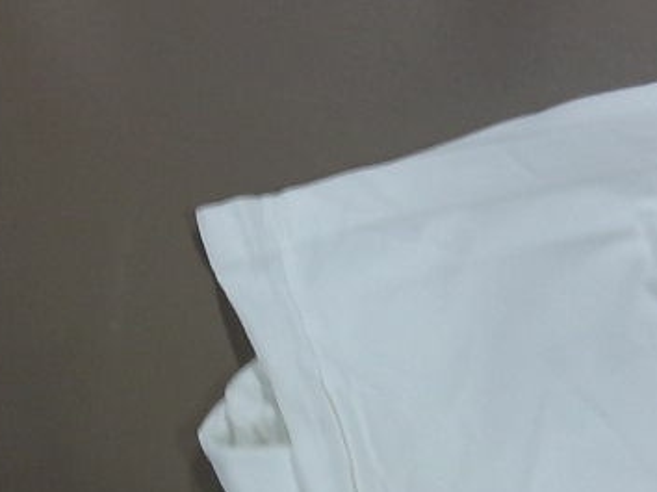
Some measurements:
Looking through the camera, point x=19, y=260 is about 32.4 cm away.
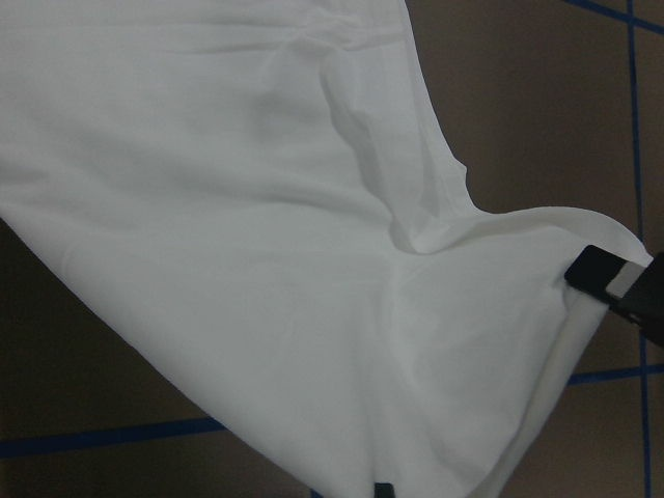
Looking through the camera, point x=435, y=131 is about 41.4 cm away.
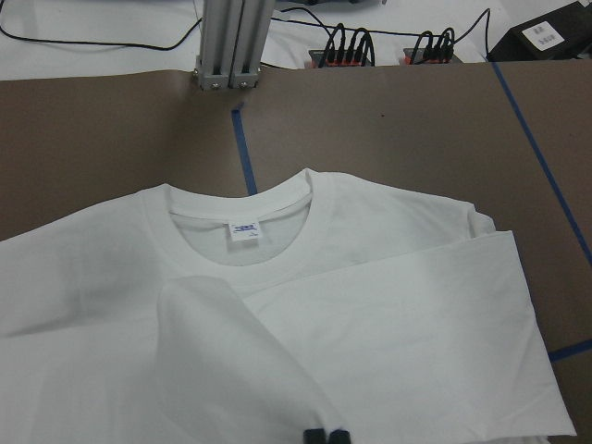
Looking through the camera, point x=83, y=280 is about 37.2 cm away.
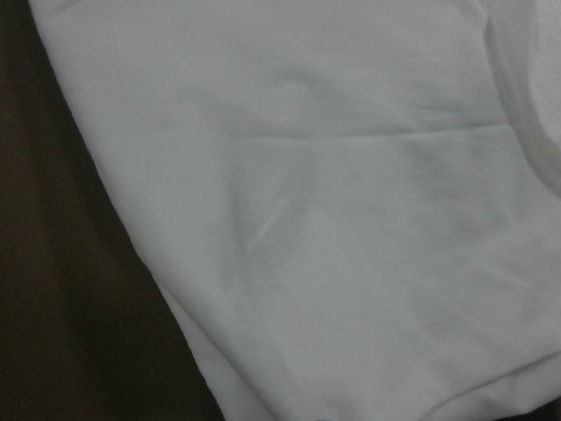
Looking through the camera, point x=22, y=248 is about 16.2 cm away.
